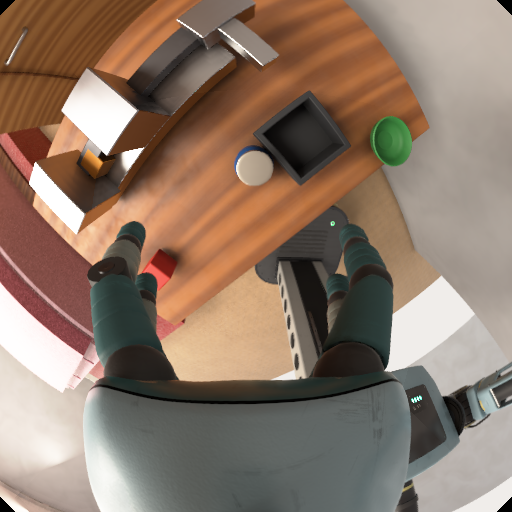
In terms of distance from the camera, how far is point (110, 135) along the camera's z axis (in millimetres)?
155

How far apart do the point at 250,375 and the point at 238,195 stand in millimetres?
2266

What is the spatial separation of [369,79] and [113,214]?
54.3cm

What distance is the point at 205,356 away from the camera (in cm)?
186.0

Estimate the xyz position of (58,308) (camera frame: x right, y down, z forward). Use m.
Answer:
(-0.875, 0.233, 0.628)

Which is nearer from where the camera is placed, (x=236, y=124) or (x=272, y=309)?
(x=236, y=124)

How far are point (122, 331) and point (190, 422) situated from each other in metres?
0.031

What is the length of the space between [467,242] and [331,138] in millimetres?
825

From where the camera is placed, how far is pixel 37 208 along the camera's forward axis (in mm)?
317

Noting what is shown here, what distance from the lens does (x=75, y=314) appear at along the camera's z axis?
2.239ft

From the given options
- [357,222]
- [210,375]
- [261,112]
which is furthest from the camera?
[210,375]

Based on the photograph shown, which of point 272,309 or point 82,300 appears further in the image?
point 272,309

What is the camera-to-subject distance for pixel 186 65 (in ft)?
0.625

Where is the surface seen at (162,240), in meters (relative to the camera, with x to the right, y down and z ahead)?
(-0.185, -0.031, 0.391)

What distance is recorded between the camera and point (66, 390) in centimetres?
183.7

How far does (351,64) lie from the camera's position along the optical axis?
0.226 m

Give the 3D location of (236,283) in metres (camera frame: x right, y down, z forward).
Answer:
(-0.128, 0.180, 1.378)

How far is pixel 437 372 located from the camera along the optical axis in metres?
2.078

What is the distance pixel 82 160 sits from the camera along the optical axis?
0.213 m

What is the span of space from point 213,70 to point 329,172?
24.9 cm

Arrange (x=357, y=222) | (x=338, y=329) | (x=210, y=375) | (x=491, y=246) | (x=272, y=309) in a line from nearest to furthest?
(x=338, y=329), (x=491, y=246), (x=357, y=222), (x=272, y=309), (x=210, y=375)

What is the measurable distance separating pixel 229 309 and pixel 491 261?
1563mm

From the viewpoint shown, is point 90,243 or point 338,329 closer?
point 338,329
